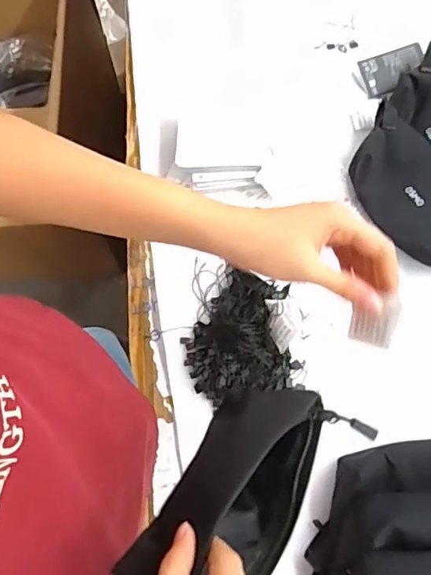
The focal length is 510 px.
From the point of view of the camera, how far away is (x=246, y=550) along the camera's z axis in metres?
0.33

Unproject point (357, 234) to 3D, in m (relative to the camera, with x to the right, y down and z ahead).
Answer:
(0.096, -0.036, 0.347)

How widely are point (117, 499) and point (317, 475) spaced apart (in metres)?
0.24

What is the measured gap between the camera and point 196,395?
53.5 cm

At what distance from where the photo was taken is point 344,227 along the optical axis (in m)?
0.35

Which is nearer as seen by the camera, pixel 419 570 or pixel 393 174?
pixel 419 570

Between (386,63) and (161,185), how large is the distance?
0.46 meters

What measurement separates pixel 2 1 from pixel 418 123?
97.2 centimetres

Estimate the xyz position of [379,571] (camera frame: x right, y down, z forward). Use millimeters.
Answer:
(132, 229, 425)

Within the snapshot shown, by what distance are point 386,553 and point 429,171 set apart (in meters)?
0.40

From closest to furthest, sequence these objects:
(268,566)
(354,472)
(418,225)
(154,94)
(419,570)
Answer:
(268,566) < (419,570) < (354,472) < (418,225) < (154,94)

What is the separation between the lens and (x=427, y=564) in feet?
1.41

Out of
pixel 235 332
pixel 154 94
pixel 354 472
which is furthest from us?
pixel 154 94

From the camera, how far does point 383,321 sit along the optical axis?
1.157ft

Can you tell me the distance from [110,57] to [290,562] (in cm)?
113.5

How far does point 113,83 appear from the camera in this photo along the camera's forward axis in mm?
1245

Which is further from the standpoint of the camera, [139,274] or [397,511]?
[139,274]

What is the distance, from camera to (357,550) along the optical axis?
44.6 centimetres

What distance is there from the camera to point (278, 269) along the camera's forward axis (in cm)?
35.0

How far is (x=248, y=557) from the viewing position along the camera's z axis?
325mm

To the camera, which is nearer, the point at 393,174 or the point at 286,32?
the point at 393,174

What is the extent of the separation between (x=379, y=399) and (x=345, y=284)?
0.800 feet

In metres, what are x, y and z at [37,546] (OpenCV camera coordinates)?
(-0.096, 0.139, 0.280)
